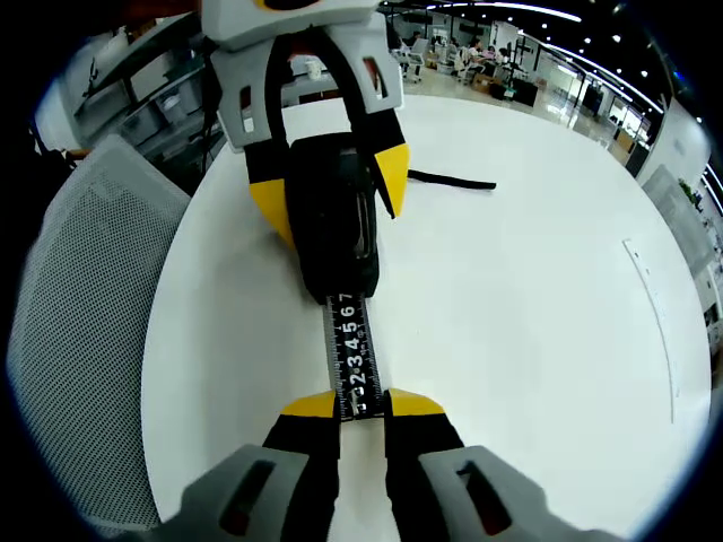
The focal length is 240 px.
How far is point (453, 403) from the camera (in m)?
0.12
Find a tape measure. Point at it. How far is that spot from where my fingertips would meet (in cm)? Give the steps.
Where the fingertips would meet: pixel (372, 388), depth ≈ 12.5 cm
Tape measure: pixel (355, 375), depth ≈ 12.0 cm
Ahead = object depth − fingertip depth = 12.0 − 12.5 = -0.5 cm
Right of the fingertips ≈ -1.0 cm
Down from the fingertips ≈ -1.1 cm
Distance = √(ahead² + right² + down²) = √((-0.5)² + (-1.0)² + (-1.1)²) = 1.6 cm
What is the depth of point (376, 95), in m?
0.10
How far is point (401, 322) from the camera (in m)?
0.15
